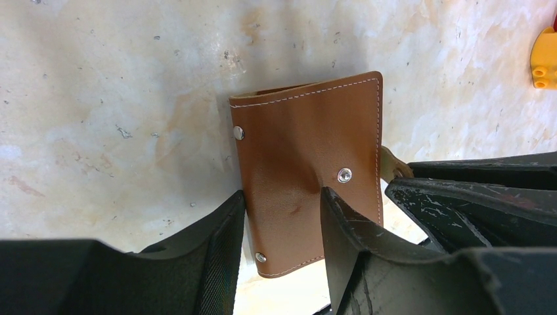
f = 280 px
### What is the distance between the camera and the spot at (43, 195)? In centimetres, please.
10.9 cm

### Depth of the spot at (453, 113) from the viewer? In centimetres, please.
22.7 cm

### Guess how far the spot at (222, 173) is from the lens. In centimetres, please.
14.3 cm

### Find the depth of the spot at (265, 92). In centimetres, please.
13.8 cm

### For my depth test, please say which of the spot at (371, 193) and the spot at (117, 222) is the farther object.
the spot at (371, 193)

